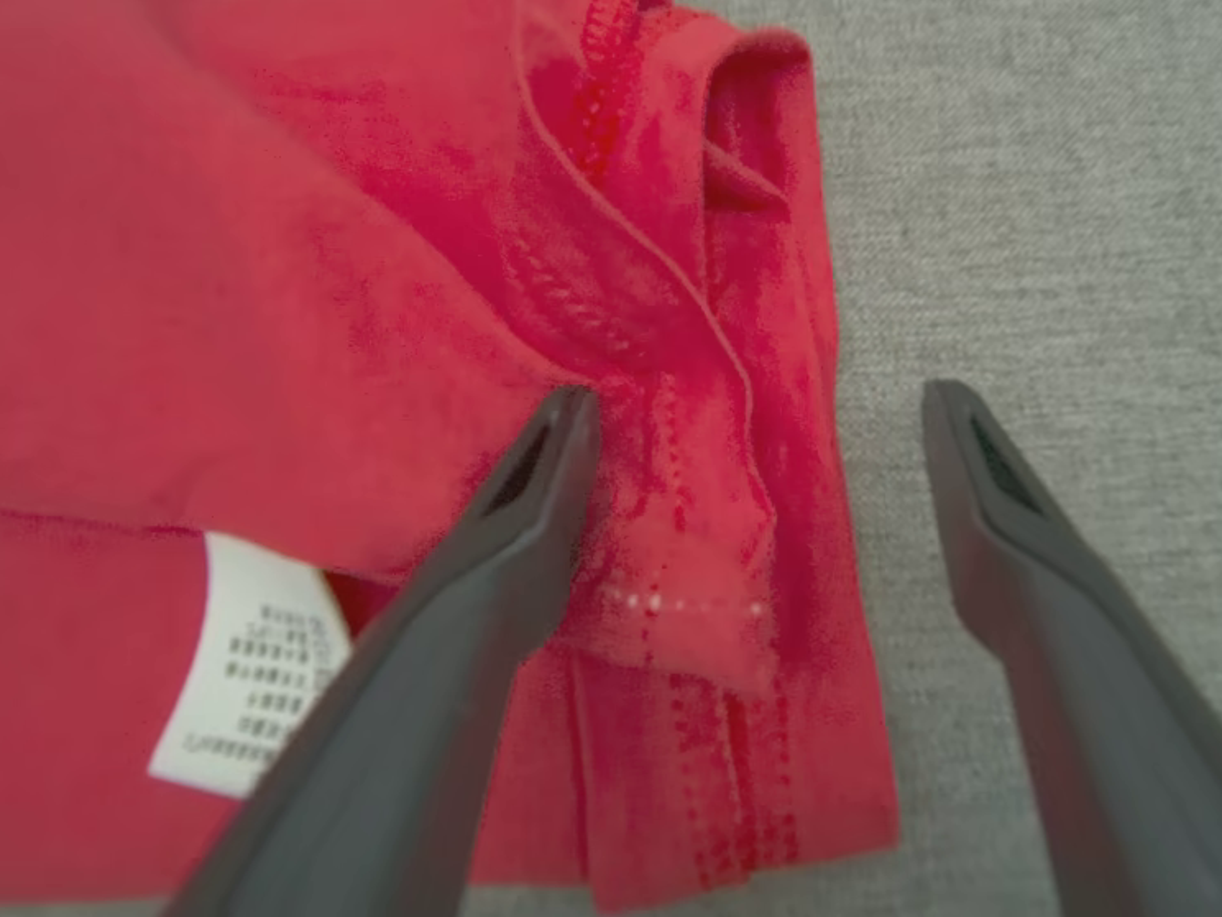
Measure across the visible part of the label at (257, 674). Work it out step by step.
True size ≈ 2.9 cm
Endpoints: (228, 795), (287, 558)
Apparent size = √((287 − 228)² + (795 − 558)²) = 244 px
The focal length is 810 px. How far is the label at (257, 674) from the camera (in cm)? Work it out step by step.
Distance from the camera = focal length × true size / apparent size = 810 × 2.9 / 244 = 9.6 cm
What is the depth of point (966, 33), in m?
0.13
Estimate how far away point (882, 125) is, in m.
0.13
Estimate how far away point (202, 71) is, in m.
0.11
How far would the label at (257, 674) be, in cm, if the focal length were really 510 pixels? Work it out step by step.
Distance from the camera = focal length × true size / apparent size = 510 × 2.9 / 244 = 6.1 cm
